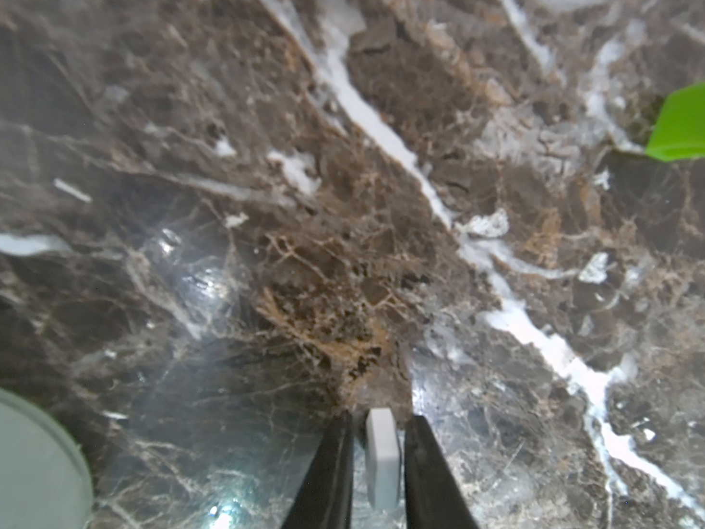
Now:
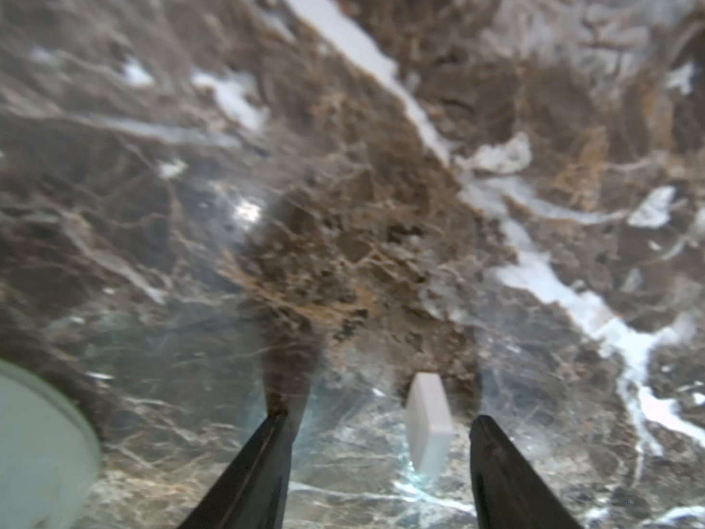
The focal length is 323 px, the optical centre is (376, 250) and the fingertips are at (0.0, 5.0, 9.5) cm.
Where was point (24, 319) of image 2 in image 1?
[56, 353]
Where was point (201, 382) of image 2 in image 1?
[217, 422]
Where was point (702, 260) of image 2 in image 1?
[634, 310]
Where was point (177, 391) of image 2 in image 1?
[190, 432]
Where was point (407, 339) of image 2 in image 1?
[412, 376]
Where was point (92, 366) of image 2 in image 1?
[110, 405]
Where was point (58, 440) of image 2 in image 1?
[61, 486]
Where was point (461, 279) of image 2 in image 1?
[458, 321]
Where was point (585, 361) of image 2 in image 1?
[557, 398]
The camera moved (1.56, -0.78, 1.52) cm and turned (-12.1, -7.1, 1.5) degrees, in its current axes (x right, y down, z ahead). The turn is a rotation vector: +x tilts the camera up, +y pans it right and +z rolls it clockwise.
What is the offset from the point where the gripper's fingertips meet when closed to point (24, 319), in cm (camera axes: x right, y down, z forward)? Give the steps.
In image 1: (56, 353)
Lens distortion: small
Without the rotation = (56, 353) rotated by (12.1, 7.1, -1.5) degrees = (139, 282)
Disparity in x = 139 − 24 = 115 px
Pixels from centre = 139 − 376 = -237 px
Depth = (focal length × move right − pixels from centre × move ahead) / disparity = (323 × 1.56 − (-237) × 1.52) / 115 = (503.88 − (-360.24)) / 115 = 864.12 / 115 = 7.5 cm
Right of the camera = (x − centre x) × depth / focal length = (24 − 376) × 7.5 / 323 = -8.2 cm
Down from the camera = (y − centre y) × depth / focal length = (319 − 250) × 7.5 / 323 = 1.6 cm
From the fingertips = (right, down, depth) − fingertips = (-8.2, 1.6, 7.5) − (0.0, 5.0, 9.5) = (-8.2, -3.4, -2.0) cm
Is that point where the fingertips would close? no
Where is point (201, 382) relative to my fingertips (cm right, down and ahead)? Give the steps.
In image 1: (217, 422)
Lens distortion: small
Without the rotation = (217, 422) rotated by (12.1, 7.1, -1.5) degrees = (278, 339)
Disparity in x = 278 − 201 = 77 px
Pixels from centre = 278 − 376 = -98 px
Depth = (focal length × move right − pixels from centre × move ahead) / disparity = (323 × 1.56 − (-98) × 1.52) / 77 = (503.88 − (-148.96)) / 77 = 652.84 / 77 = 8.5 cm
Right of the camera ≈ -4.6 cm
Down from the camera ≈ 3.2 cm
From the fingertips = (right, down, depth) − fingertips = (-4.6, 3.2, 8.5) − (0.0, 5.0, 9.5) = (-4.6, -1.8, -1.0) cm
Is that point where the fingertips would close? no
